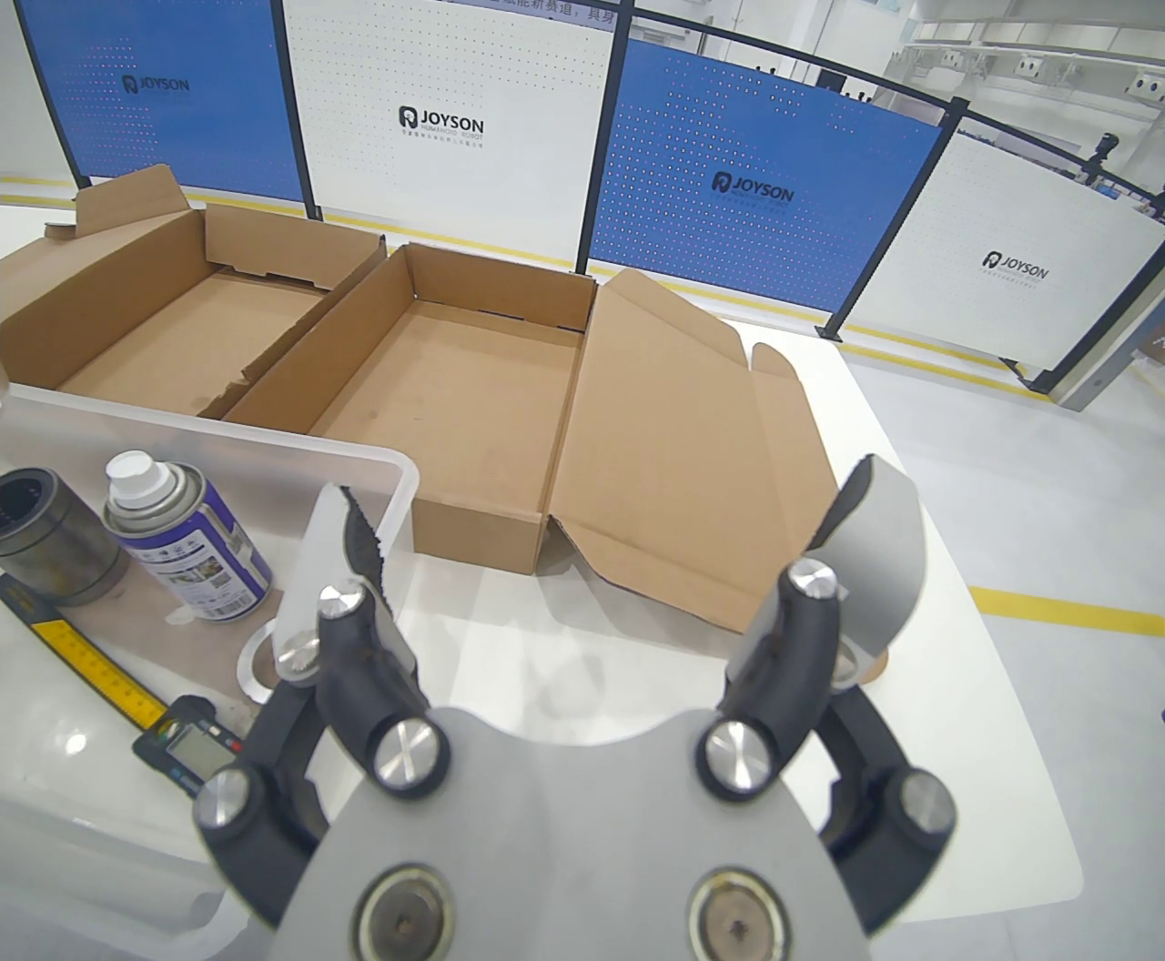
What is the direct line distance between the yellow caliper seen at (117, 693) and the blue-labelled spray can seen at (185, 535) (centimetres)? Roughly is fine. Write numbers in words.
ten centimetres

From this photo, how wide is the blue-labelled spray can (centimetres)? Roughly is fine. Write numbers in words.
five centimetres

